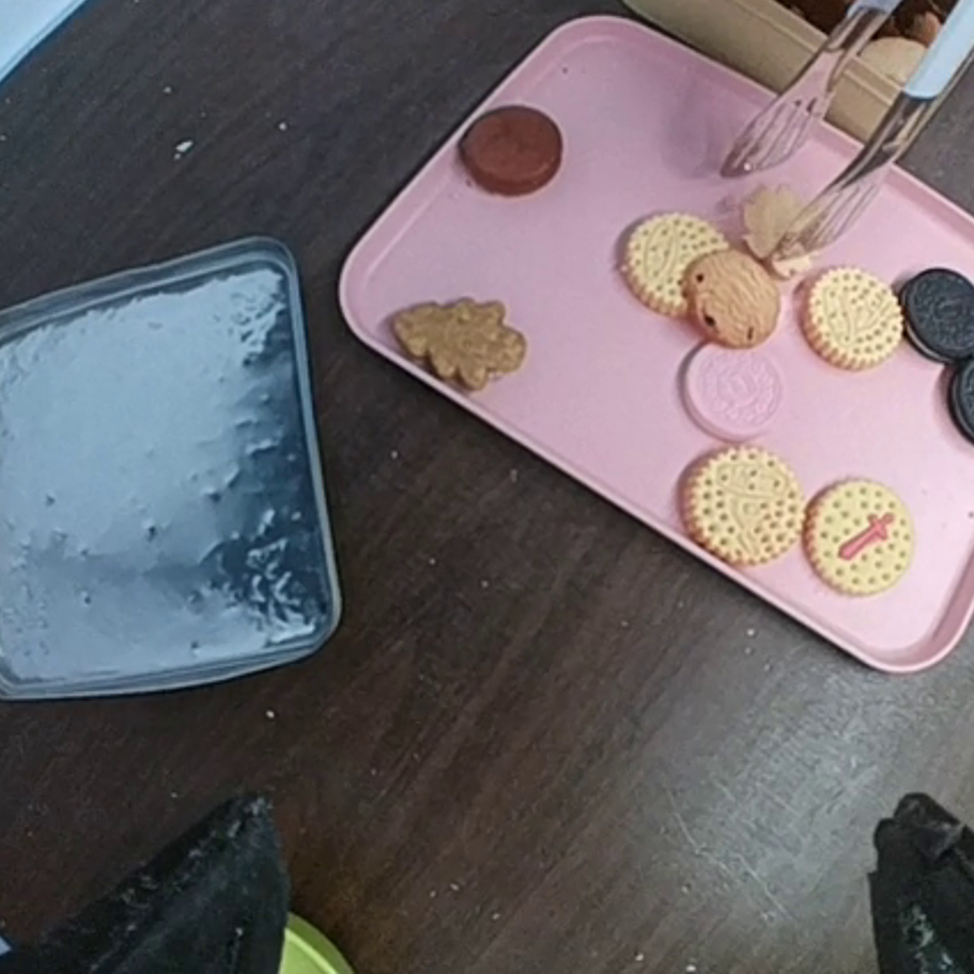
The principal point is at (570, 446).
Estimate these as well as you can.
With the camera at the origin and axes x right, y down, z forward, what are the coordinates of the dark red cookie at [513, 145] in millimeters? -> -26, -136, 332
